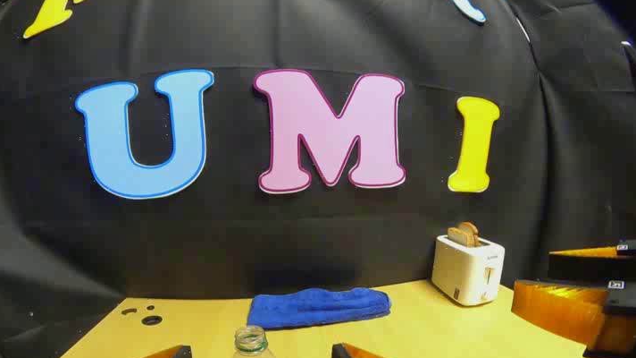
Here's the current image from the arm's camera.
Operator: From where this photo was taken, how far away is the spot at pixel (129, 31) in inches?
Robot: 19.8
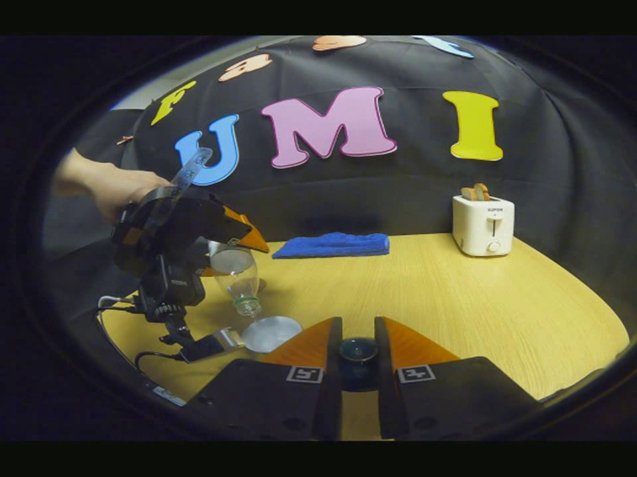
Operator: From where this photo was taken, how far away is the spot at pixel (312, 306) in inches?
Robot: 15.4
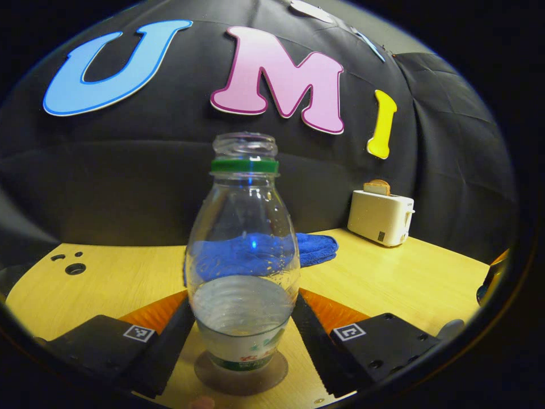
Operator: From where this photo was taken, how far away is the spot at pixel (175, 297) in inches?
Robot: 4.0
